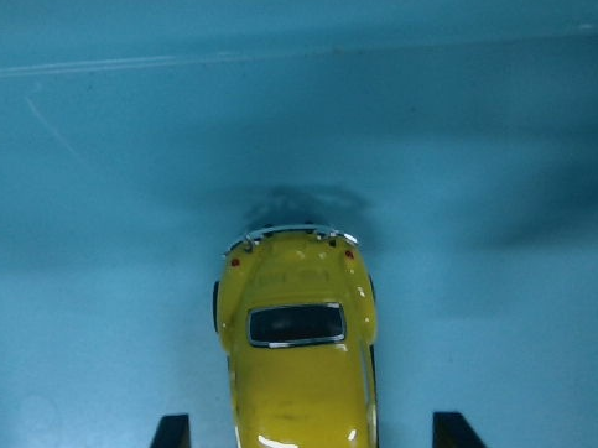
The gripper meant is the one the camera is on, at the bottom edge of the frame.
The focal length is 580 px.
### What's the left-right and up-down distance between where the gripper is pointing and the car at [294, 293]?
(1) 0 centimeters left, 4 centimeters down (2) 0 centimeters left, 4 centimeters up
2

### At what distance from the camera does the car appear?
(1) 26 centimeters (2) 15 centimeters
2

